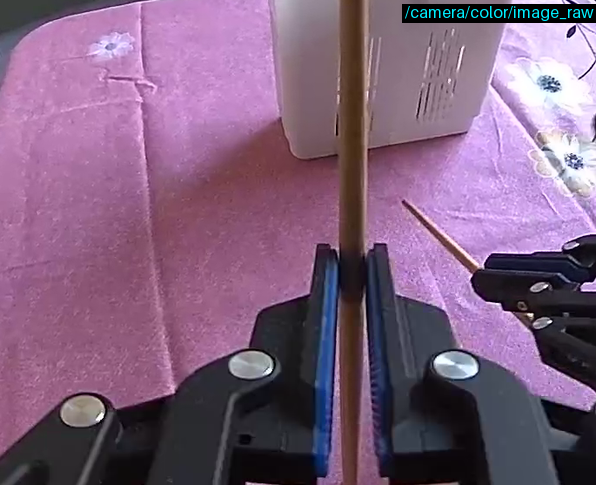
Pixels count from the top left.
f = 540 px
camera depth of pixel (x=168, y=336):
28.6 centimetres
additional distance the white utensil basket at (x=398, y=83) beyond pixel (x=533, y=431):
23.6 centimetres
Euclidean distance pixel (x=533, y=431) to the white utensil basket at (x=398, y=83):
26.7 centimetres
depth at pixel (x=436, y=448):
7.4 centimetres
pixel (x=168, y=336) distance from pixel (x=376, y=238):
13.2 centimetres
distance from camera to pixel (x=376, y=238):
31.6 centimetres
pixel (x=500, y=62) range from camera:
40.4 centimetres
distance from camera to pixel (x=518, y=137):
35.6 centimetres
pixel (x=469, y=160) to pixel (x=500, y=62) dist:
12.0 centimetres
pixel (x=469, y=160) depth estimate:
34.7 centimetres
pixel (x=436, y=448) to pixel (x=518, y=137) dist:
33.1 centimetres
